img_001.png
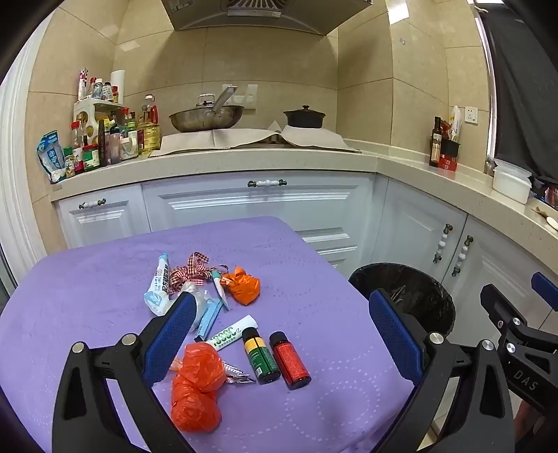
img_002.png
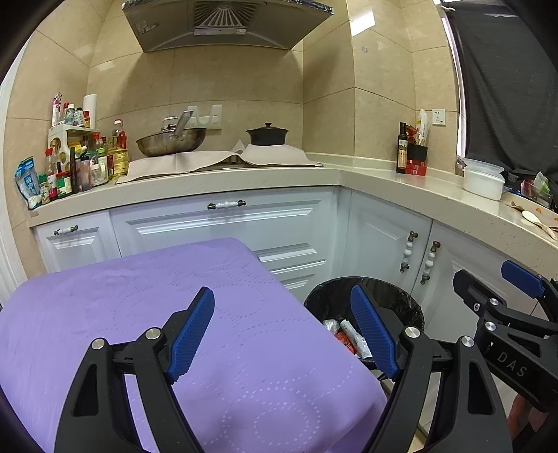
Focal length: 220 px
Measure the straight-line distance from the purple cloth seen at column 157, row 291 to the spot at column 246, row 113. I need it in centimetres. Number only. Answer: 105.5
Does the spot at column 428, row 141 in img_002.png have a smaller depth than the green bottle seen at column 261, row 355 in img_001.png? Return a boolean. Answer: false
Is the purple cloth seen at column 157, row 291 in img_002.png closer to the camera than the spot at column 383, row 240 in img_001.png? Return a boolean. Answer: true
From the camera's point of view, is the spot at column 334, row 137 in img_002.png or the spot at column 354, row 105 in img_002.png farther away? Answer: spot at column 334, row 137 in img_002.png
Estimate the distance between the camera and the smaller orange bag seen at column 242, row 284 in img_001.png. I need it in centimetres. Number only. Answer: 28.2
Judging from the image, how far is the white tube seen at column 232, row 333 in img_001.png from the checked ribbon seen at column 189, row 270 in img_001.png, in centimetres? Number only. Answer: 13.7
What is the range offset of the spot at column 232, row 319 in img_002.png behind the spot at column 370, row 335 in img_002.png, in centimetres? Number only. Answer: 21.3
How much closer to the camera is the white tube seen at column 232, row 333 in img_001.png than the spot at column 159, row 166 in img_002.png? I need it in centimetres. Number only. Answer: 41.3
